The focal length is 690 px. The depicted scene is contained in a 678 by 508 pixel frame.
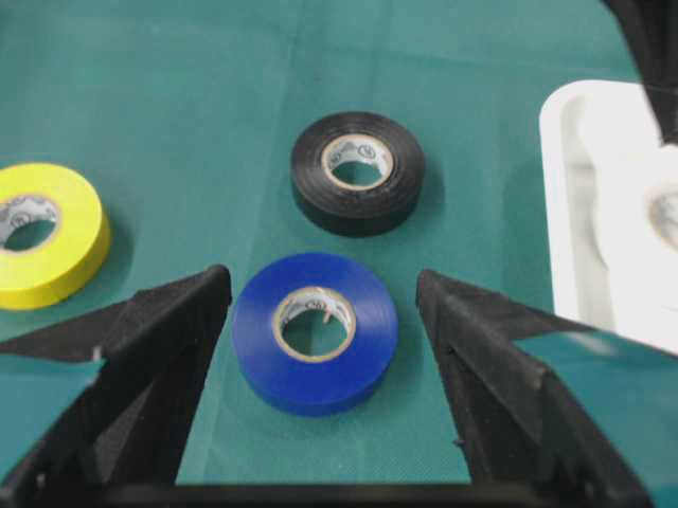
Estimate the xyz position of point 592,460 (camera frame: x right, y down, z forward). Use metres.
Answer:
(0.029, 0.023, 0.078)

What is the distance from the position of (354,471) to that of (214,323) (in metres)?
0.166

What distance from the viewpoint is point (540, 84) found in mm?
413

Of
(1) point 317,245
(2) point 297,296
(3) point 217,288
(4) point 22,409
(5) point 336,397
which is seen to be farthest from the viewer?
(1) point 317,245

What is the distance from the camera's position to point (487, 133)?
392mm

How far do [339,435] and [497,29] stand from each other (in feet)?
0.927

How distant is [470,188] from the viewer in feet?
1.215

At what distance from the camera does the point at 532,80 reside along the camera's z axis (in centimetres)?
41.4

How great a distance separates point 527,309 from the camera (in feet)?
0.387

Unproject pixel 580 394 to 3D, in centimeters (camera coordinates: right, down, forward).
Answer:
(3.0, 1.6, 8.3)

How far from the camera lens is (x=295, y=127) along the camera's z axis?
1.285 ft

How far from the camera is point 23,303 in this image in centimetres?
32.2

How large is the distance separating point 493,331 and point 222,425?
0.216 meters

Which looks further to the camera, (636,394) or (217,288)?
(217,288)

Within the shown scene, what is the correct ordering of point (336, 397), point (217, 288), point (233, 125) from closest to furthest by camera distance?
point (217, 288) → point (336, 397) → point (233, 125)

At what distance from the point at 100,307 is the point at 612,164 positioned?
280 millimetres

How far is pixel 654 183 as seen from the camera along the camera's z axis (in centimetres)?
37.4

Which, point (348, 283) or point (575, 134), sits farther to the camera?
point (575, 134)

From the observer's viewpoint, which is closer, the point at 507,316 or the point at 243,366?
the point at 507,316

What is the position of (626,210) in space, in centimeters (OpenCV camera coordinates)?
(15.5, -2.8, 36.4)

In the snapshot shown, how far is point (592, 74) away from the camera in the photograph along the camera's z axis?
0.418 meters

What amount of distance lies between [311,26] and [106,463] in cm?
37.0

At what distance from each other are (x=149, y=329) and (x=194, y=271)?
23.8cm
